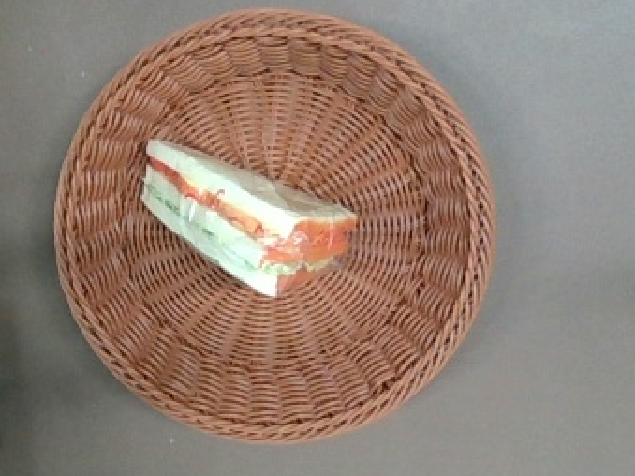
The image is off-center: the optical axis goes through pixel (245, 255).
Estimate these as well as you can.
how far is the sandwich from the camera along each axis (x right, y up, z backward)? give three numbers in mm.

(0, 23, -424)

